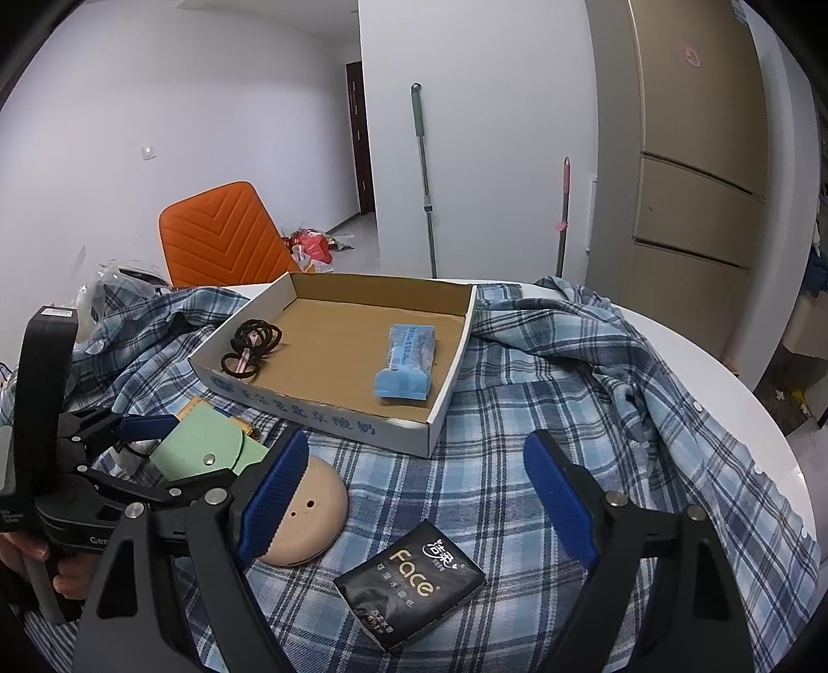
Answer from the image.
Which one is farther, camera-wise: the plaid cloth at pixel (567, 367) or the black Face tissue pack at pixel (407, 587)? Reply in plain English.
Comparing how far the plaid cloth at pixel (567, 367) and the black Face tissue pack at pixel (407, 587) are from the camera, the farther is the plaid cloth.
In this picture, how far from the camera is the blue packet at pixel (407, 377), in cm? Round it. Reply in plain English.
The blue packet at pixel (407, 377) appears at a camera distance of 24 cm.
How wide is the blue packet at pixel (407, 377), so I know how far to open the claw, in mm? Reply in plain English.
A gripper closing on the blue packet at pixel (407, 377) needs an opening of about 36 mm.
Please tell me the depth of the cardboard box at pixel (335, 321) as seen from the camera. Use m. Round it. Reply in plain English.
From the viewpoint of this photo, the cardboard box at pixel (335, 321) is 0.35 m away.
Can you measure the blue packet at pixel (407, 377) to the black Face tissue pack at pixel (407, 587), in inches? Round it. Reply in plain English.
Measured in 3D, the distance from the blue packet at pixel (407, 377) to the black Face tissue pack at pixel (407, 587) is 6 in.
